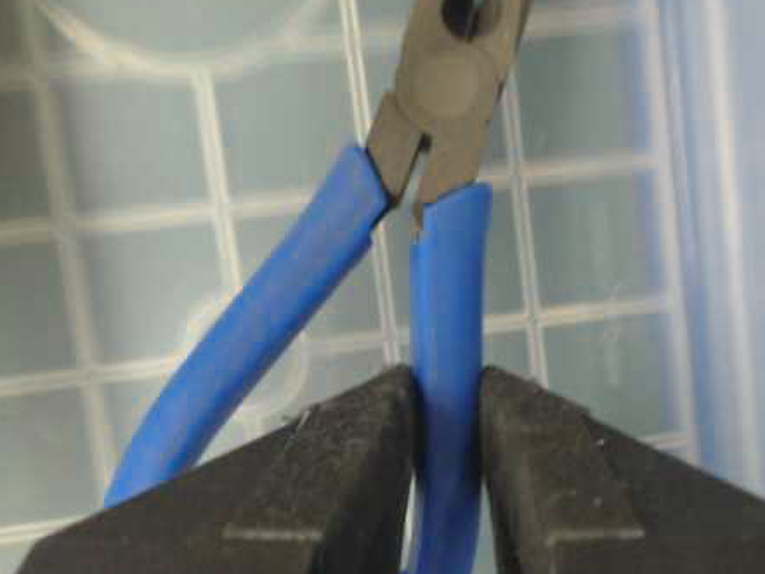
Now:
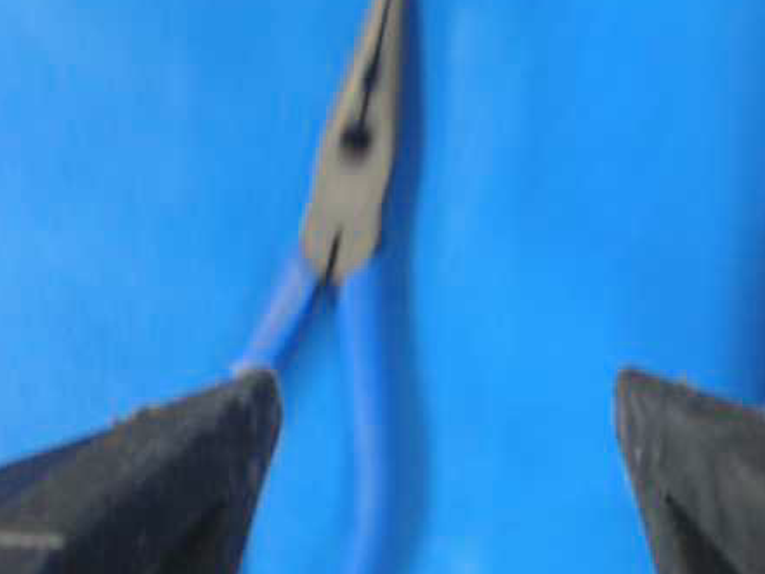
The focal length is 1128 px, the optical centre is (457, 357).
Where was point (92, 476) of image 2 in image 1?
on the gripper
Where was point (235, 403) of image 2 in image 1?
on the gripper
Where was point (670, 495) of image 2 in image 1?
on the gripper
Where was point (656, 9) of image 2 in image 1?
out of view
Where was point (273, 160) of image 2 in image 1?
out of view
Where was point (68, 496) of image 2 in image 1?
on the gripper
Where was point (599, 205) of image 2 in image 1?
out of view
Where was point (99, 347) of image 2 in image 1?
out of view
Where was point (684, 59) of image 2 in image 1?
out of view
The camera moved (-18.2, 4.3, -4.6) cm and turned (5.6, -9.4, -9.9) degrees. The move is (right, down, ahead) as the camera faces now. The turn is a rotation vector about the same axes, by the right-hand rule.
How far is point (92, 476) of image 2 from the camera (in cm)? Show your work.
In image 1: it moves with the camera, so can't triangulate
Estimated depth ≈ 10.6 cm
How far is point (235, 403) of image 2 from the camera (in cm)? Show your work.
In image 1: it moves with the camera, so can't triangulate
Estimated depth ≈ 13.4 cm
